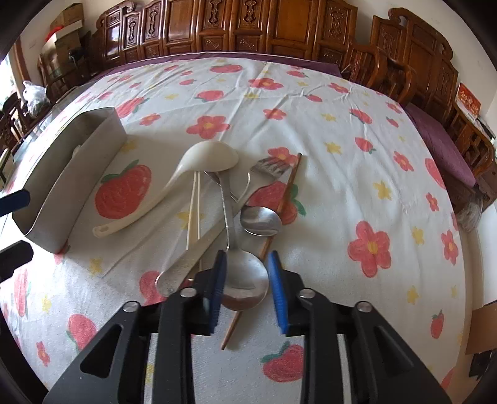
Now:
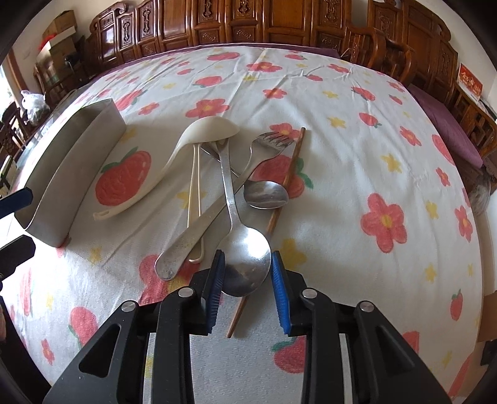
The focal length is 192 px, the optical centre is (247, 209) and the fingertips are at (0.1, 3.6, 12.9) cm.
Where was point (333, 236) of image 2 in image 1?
[321, 262]
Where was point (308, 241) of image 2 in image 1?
[298, 266]
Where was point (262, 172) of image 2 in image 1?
[258, 198]
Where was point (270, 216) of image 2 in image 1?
[263, 242]
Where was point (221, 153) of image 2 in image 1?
[221, 177]
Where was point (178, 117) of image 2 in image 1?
[179, 132]
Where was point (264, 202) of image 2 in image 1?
[258, 230]
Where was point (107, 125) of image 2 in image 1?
[109, 134]
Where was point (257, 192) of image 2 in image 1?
[253, 219]
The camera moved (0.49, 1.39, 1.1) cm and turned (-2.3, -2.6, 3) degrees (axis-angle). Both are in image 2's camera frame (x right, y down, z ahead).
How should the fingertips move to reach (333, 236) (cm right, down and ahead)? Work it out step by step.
In image 1: (321, 262)
Lens distortion: too large to triangulate
Estimated depth ≈ 13.6 cm
Right of the camera ≈ 6.6 cm
Down from the camera ≈ 2.1 cm
From the fingertips = (right, down, depth) - fingertips = (6.6, 2.1, 13.6) - (0.1, 3.6, 12.9) = (6.5, -1.5, 0.7) cm
Would the fingertips close on that exact spot? no
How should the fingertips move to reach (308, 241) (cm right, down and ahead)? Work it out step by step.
In image 1: (298, 266)
Lens distortion: too large to triangulate
Estimated depth ≈ 13.5 cm
Right of the camera ≈ 4.5 cm
Down from the camera ≈ 2.4 cm
From the fingertips = (right, down, depth) - fingertips = (4.5, 2.4, 13.5) - (0.1, 3.6, 12.9) = (4.4, -1.2, 0.6) cm
Would the fingertips close on that exact spot? maybe
